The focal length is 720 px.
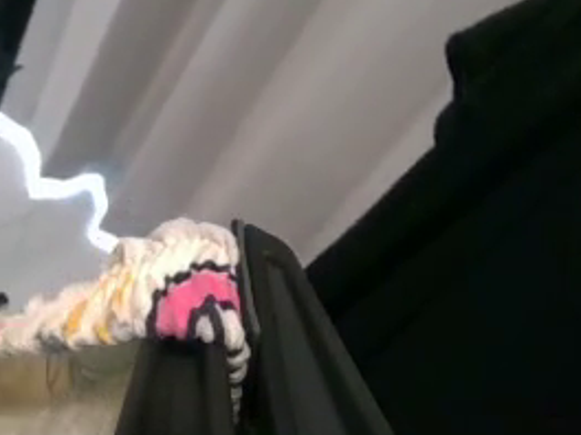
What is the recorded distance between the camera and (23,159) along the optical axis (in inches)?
53.18

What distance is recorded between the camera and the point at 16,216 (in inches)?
50.43

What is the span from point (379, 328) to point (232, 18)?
0.695m

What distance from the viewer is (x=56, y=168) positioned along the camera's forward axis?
1.335m

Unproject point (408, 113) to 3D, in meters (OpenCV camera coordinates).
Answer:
(0.145, -0.133, 0.964)

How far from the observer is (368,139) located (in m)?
1.004

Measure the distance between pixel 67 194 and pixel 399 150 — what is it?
0.682 m

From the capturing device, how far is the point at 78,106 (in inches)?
49.01

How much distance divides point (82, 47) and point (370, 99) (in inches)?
20.38

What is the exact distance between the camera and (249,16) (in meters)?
1.040

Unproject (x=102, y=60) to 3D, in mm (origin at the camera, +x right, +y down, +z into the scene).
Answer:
(-316, -265, 1179)

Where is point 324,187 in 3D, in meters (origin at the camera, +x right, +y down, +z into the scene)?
(0.045, -0.042, 1.058)

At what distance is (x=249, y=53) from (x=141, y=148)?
0.919ft

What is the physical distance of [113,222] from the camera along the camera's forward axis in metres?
1.312

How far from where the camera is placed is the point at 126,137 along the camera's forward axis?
1250 mm

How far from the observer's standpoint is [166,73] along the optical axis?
115.4 centimetres
